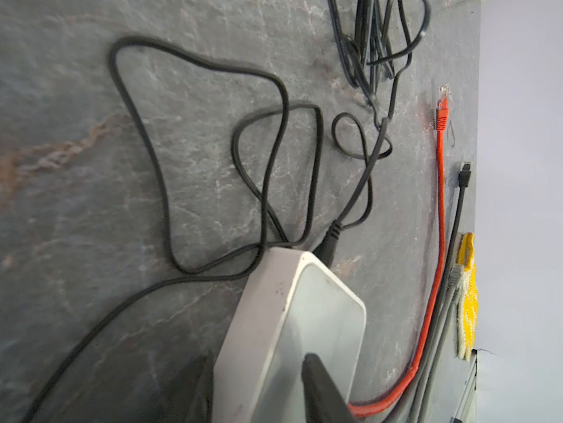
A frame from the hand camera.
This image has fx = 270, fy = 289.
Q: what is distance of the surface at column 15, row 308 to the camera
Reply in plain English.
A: Its depth is about 5.6 cm.
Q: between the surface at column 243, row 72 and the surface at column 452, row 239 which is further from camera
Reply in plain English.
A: It's the surface at column 452, row 239.
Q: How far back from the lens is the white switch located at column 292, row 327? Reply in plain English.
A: That's 9.8 cm.
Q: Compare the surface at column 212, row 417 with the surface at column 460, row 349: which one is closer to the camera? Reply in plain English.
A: It's the surface at column 212, row 417.
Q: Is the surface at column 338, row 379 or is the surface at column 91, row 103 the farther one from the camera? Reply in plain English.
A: It's the surface at column 338, row 379.
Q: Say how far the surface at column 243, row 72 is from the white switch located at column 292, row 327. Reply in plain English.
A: That's roughly 9.2 cm.
